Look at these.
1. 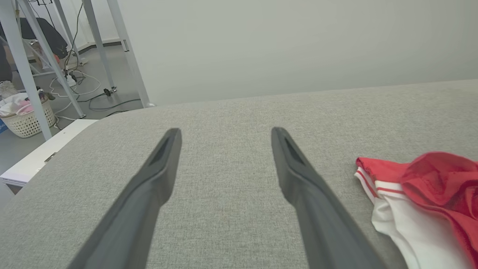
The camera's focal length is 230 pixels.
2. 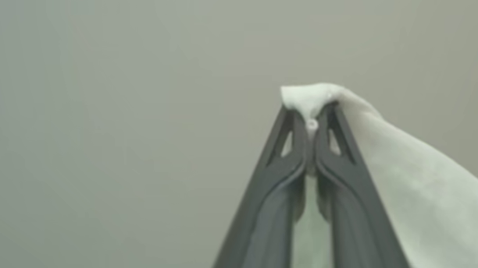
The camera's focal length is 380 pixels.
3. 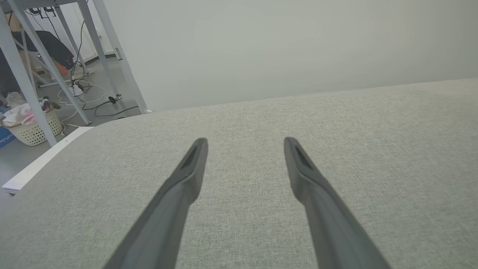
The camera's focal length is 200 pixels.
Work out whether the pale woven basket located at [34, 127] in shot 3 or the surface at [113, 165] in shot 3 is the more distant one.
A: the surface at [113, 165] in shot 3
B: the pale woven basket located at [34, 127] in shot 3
B: the pale woven basket located at [34, 127] in shot 3
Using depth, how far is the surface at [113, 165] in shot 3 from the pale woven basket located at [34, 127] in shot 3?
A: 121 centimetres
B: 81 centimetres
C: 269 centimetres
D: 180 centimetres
A: 121 centimetres
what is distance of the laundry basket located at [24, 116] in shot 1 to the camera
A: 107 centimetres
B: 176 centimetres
A: 107 centimetres
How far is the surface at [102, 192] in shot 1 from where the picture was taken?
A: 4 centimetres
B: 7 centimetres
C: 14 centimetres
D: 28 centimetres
D: 28 centimetres
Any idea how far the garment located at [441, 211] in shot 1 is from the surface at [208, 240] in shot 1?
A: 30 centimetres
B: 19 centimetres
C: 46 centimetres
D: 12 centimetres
B: 19 centimetres
